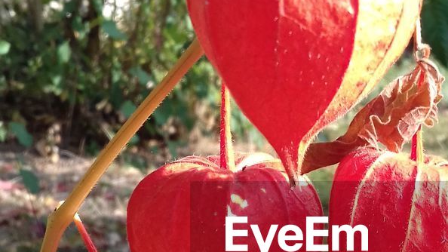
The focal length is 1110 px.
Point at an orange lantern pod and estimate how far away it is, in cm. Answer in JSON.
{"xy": [299, 12], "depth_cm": 17.1}
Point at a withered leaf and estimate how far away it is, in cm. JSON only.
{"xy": [385, 117], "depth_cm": 20.9}
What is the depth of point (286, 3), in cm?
17.0
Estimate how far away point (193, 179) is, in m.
0.201
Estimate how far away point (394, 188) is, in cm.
19.4
